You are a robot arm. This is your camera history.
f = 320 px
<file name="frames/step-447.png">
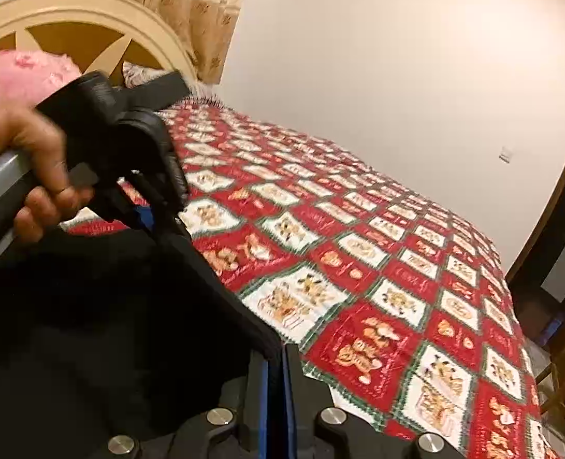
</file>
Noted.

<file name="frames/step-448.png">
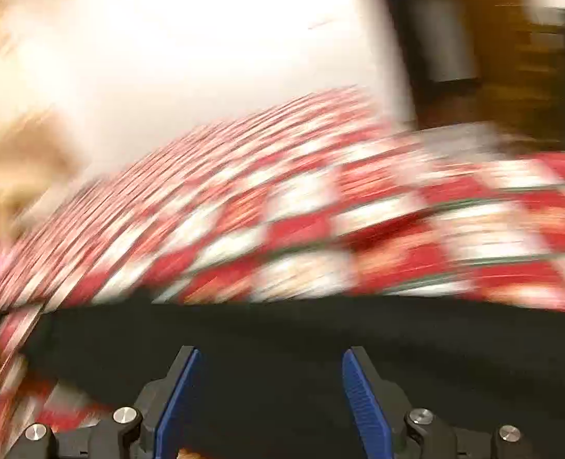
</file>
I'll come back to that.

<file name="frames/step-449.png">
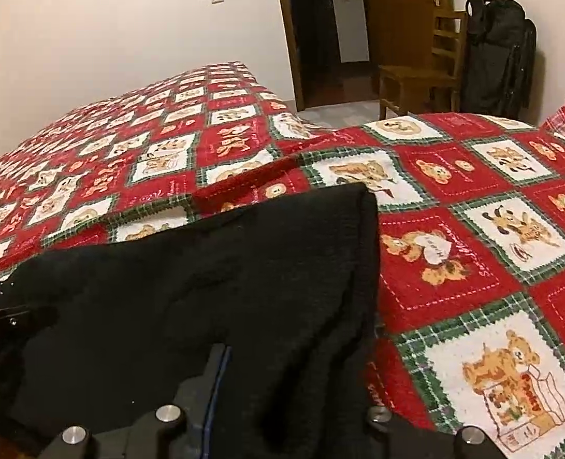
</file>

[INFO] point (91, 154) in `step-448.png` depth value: 7 feet
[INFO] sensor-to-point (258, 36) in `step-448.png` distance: 7 feet
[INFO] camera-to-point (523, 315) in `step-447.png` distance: 8 feet
